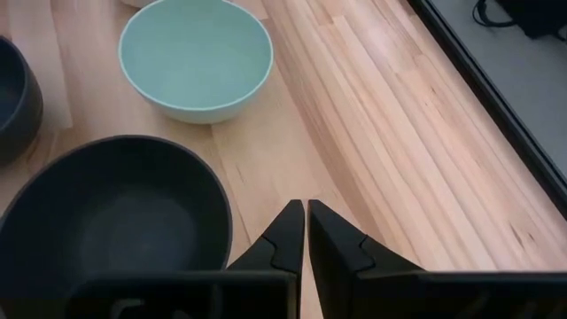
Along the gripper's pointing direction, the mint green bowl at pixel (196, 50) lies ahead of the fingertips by 27.6 cm.
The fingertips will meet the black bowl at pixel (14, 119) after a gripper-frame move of 22.9 cm left, 0.6 cm up and 13.3 cm forward.
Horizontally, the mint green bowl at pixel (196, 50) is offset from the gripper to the left.
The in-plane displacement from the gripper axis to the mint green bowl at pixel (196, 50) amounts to 11.4 cm left and 6.0 cm up.
